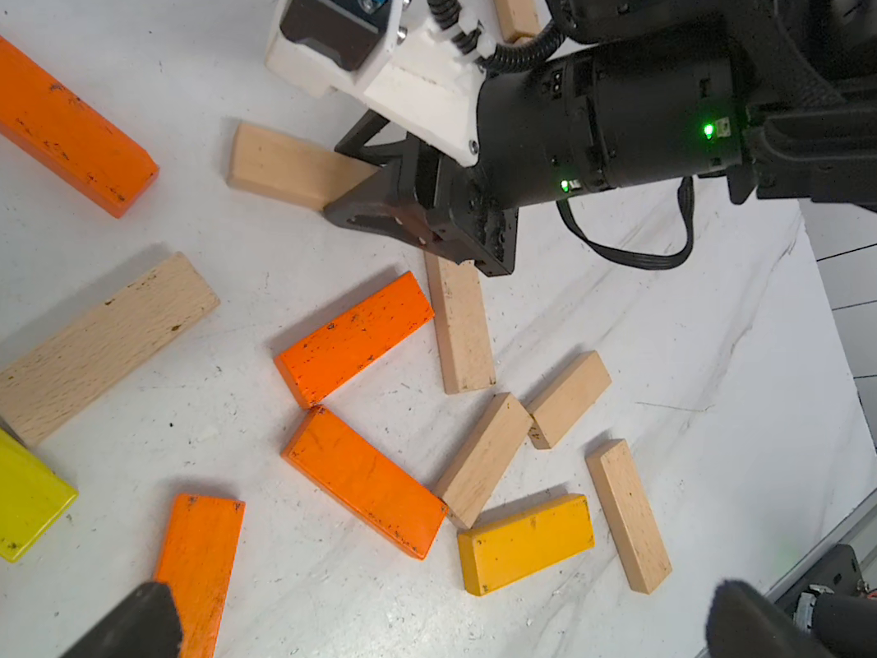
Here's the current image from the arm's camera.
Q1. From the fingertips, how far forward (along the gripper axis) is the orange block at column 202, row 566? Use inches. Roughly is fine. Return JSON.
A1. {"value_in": 4}

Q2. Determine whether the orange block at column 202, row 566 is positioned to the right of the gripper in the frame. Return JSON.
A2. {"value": false}

